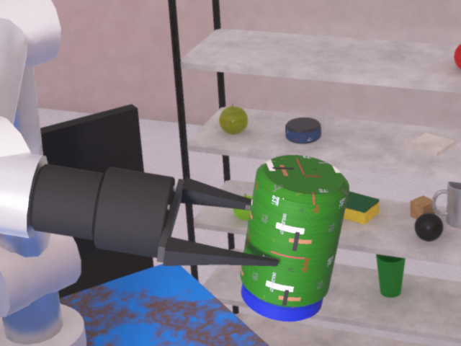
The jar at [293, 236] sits 0.9 meters from the camera.
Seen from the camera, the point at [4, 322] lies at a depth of 1.3 meters.
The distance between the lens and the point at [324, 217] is 0.9 meters.
